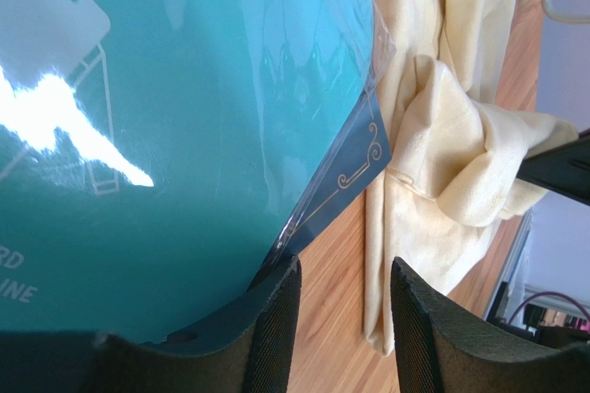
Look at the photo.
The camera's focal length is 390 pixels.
The distance from the fingertips to the cloth at pixel (444, 192) is 109mm.
